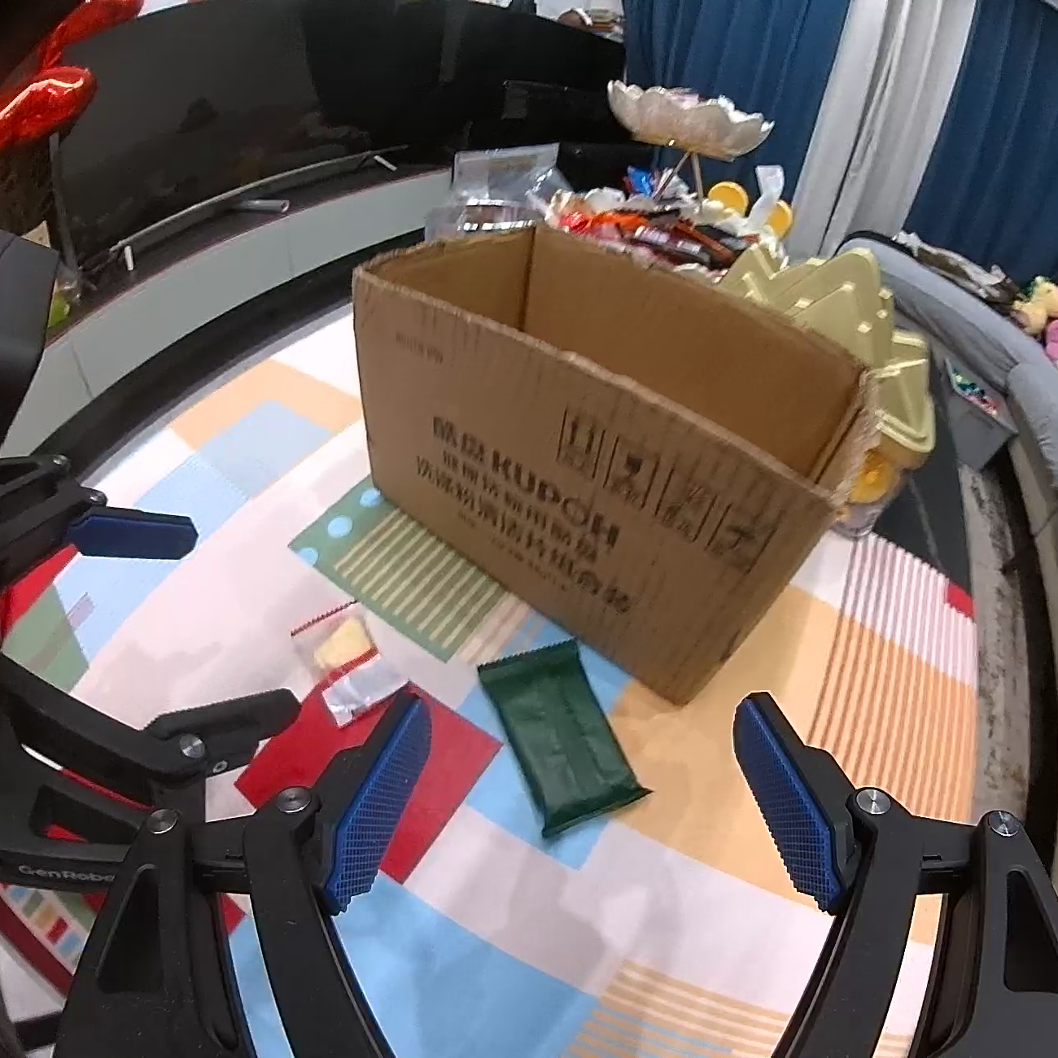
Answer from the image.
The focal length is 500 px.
### How far should the jaws open to grab the green packet?
~46 millimetres

